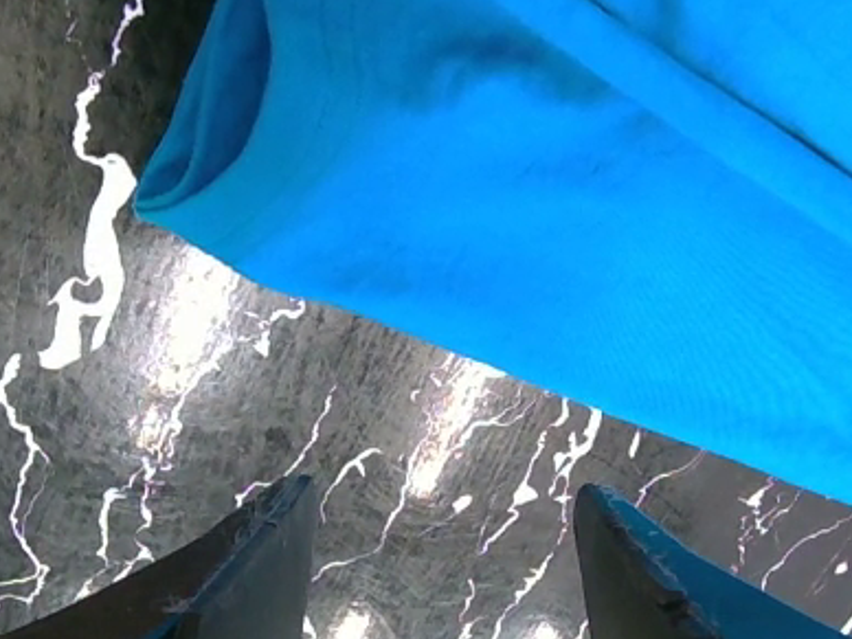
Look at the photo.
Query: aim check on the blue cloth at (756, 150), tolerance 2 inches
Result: No
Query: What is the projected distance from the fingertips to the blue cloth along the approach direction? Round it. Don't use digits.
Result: Four inches
